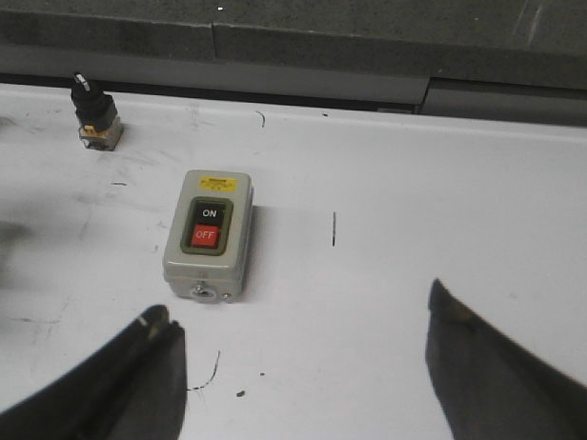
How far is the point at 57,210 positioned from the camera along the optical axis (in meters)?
0.425

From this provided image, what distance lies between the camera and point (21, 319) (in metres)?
0.362

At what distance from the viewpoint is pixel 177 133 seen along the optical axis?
48.8 cm

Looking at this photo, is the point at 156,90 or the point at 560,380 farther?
the point at 156,90

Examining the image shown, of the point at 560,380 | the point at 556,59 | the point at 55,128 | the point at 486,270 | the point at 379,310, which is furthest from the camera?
the point at 55,128

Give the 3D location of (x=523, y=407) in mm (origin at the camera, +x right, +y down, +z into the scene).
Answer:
(34, 28, 71)

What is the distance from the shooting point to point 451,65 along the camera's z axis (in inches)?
17.99

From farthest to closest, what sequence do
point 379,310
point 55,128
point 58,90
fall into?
point 58,90
point 55,128
point 379,310

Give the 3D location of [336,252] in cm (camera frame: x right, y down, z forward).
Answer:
(3.8, 2.9, 40.9)

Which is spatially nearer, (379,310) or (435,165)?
(379,310)

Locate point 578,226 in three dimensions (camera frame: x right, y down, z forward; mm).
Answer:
(263, 6, 436)

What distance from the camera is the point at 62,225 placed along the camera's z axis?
416 millimetres

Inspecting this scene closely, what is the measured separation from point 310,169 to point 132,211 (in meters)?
0.172

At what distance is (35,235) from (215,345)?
0.622 feet

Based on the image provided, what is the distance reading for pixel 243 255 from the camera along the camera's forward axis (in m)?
0.370

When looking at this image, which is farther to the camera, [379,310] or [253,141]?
[253,141]

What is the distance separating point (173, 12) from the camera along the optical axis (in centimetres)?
45.2

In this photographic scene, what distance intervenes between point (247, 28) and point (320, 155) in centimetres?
14.1

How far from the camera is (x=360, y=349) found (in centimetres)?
35.8

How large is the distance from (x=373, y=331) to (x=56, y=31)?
409 mm

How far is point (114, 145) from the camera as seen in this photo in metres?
0.472

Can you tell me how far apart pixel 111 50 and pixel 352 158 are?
0.266 m

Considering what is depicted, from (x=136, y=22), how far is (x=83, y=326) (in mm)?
280
